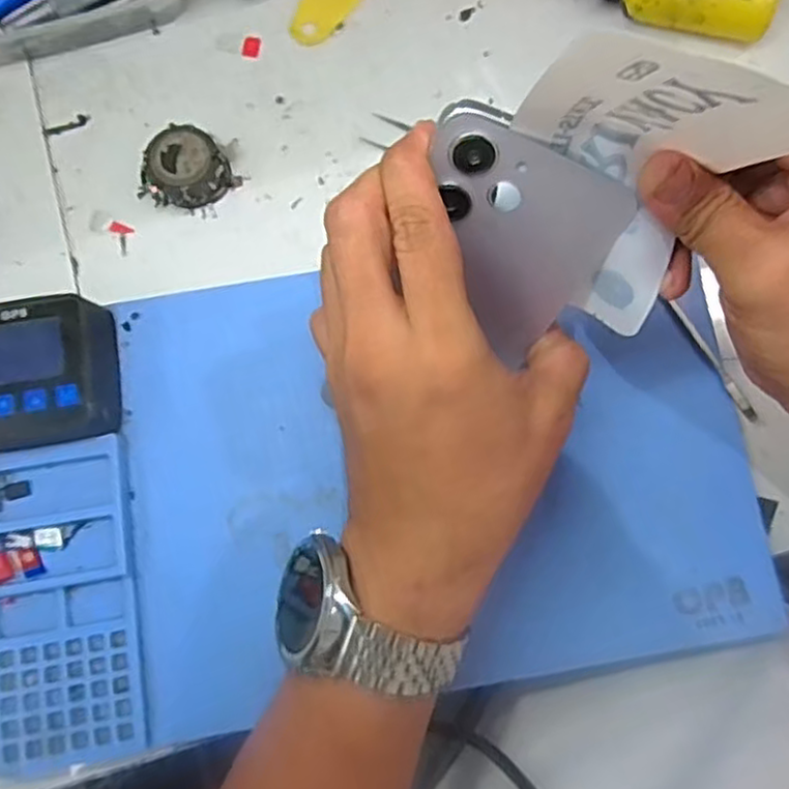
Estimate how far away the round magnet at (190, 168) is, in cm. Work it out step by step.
Endpoints: (140, 177), (239, 177)
Physical size ≈ 5.4 cm
Apparent size = 239 − 140 = 99 px
Focal length ≈ 720 px
Distance from the camera = focal length × physical size / apparent size = 720 × 5.4 / 99 = 39.3 cm
